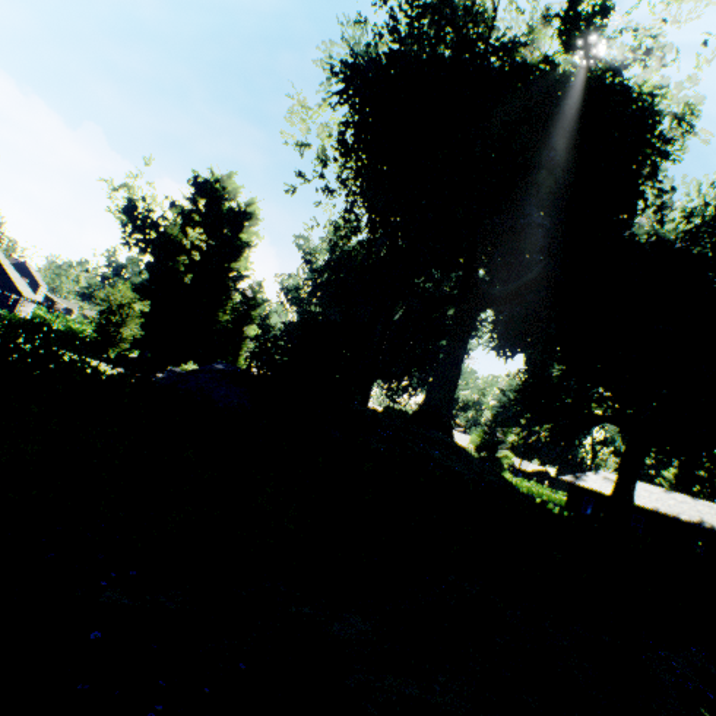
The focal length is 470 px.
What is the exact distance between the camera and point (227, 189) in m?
53.2

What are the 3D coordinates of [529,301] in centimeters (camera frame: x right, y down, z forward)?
(1194, -395, 3205)

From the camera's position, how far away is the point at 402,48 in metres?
30.5

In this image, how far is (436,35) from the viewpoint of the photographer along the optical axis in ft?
58.3

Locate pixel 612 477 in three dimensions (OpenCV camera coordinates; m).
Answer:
(26.67, 12.42, 48.32)

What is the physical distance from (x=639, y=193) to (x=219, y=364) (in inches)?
957

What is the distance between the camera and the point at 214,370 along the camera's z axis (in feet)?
81.2

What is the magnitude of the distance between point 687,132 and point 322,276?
4773 centimetres

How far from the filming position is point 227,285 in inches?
2118

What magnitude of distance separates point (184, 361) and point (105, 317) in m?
29.2

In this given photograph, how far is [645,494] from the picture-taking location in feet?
140

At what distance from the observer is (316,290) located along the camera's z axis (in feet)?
192

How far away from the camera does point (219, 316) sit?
178 ft

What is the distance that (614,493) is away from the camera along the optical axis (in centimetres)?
3665

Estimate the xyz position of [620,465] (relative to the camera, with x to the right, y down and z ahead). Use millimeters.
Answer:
(21073, 8601, 37069)
